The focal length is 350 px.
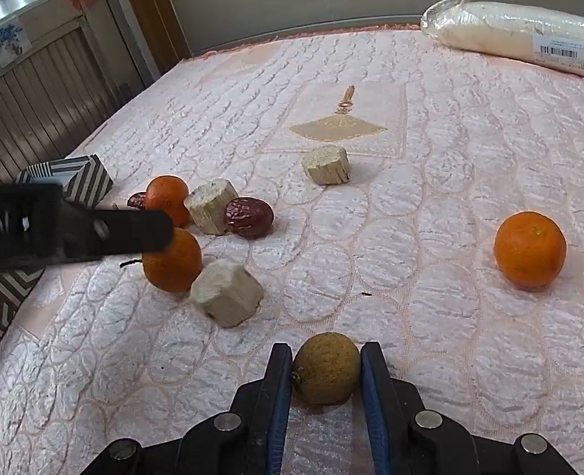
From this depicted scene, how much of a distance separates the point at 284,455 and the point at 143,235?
0.320 feet

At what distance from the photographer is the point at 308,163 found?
0.658 ft

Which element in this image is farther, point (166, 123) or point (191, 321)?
point (166, 123)

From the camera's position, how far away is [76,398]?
14.1cm

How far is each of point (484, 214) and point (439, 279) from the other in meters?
0.049

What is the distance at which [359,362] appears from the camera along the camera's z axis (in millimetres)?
110

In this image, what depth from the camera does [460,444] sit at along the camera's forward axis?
0.194ft

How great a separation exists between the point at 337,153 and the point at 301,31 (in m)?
0.593

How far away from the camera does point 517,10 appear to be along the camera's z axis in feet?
0.813

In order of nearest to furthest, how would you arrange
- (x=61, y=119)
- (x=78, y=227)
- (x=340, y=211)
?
(x=78, y=227), (x=340, y=211), (x=61, y=119)

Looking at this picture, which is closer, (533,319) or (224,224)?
(533,319)

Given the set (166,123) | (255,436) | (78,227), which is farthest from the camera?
(166,123)

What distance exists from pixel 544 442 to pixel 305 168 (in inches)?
7.06

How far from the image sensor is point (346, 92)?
0.297 metres

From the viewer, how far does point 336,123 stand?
0.840 feet

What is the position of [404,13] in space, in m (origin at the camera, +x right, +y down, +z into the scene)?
(0.205, -0.440, 0.547)

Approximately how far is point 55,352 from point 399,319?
0.644 ft

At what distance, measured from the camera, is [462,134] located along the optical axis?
0.210 metres

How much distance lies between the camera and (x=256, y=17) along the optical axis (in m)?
0.655

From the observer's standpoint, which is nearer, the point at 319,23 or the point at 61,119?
the point at 61,119

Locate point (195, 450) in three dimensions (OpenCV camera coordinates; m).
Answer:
(-0.022, 0.045, 0.063)

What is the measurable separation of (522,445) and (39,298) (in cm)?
29.3

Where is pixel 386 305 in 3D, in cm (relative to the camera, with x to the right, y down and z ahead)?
(3.9, 2.8, 13.7)
